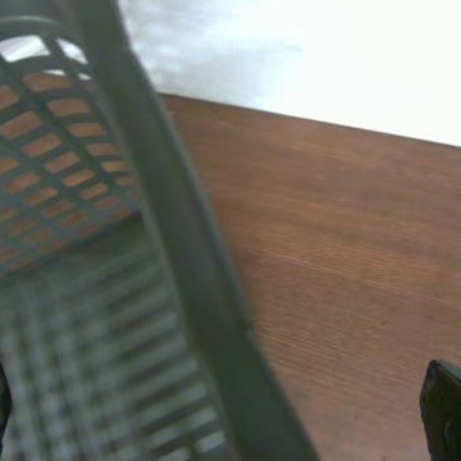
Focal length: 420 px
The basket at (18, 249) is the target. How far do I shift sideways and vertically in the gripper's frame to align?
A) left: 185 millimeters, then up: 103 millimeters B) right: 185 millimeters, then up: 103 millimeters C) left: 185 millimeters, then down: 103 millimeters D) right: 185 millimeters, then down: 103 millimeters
C
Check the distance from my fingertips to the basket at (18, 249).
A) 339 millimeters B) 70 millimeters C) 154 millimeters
A
